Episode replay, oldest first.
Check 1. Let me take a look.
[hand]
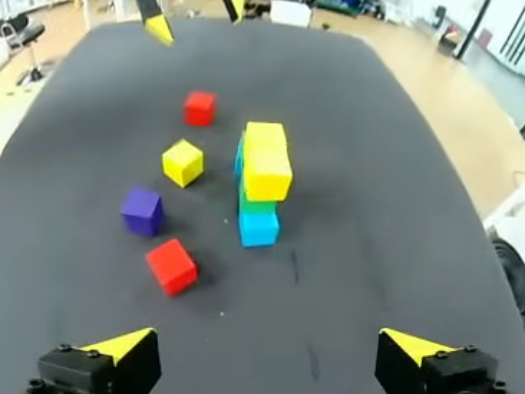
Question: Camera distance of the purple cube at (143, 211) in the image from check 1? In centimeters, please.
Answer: roughly 25 centimetres

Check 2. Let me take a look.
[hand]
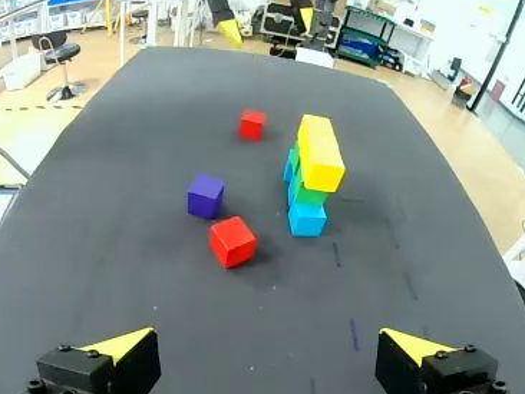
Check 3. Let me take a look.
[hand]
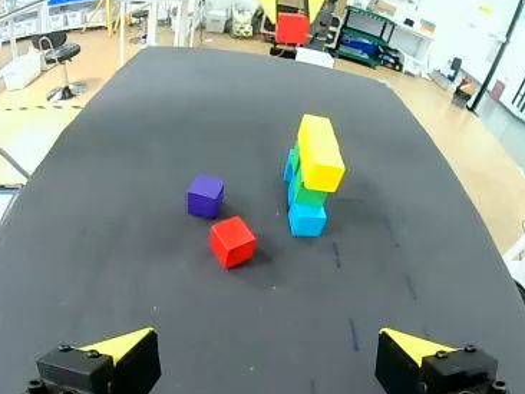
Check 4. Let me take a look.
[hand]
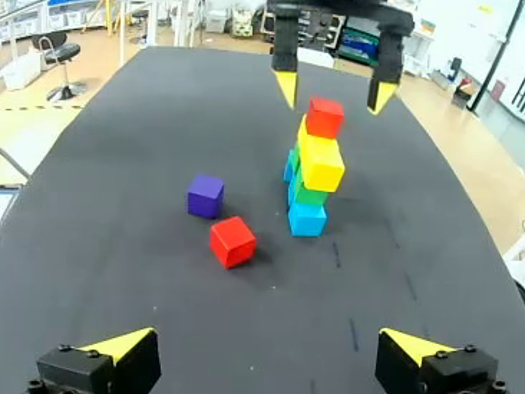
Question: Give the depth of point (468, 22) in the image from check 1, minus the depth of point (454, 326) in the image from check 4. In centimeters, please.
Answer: 292 centimetres

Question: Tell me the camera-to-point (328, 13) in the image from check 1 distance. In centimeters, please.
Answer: roughly 331 centimetres

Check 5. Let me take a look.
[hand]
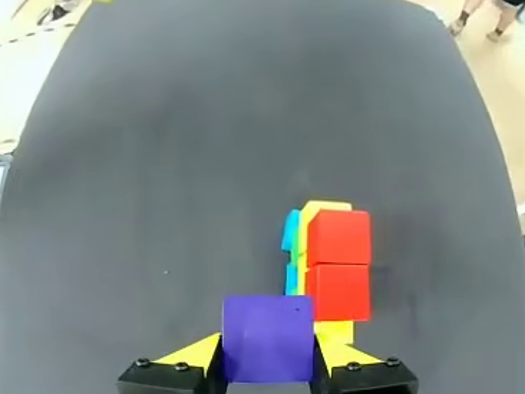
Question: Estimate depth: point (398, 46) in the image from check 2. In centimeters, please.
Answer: roughly 397 centimetres

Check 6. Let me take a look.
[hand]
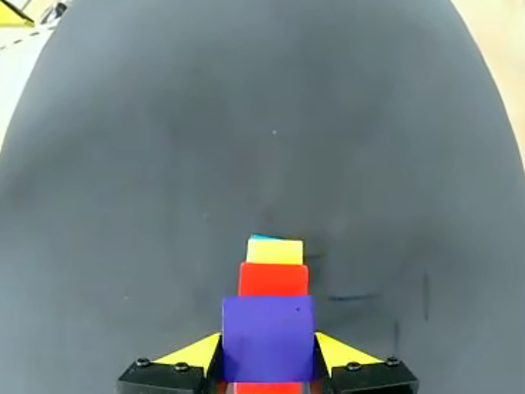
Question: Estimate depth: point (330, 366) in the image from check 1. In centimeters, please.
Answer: roughly 22 centimetres

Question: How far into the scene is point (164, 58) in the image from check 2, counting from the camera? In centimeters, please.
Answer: roughly 64 centimetres

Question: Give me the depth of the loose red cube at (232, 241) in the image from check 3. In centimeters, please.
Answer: roughly 26 centimetres

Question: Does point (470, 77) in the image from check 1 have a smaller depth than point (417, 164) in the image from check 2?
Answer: no

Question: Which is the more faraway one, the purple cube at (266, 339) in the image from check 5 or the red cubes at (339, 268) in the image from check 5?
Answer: the red cubes

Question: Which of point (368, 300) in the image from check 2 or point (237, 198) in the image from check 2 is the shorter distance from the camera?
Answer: point (368, 300) in the image from check 2

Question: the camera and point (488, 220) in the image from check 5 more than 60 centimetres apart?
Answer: no

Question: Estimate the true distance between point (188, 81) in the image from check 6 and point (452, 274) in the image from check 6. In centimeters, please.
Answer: roughly 34 centimetres

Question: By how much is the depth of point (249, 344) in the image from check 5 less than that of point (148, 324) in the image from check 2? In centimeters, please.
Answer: 14 centimetres

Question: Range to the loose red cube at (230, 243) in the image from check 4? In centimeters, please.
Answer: roughly 26 centimetres

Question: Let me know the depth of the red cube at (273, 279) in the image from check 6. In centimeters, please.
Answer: roughly 12 centimetres

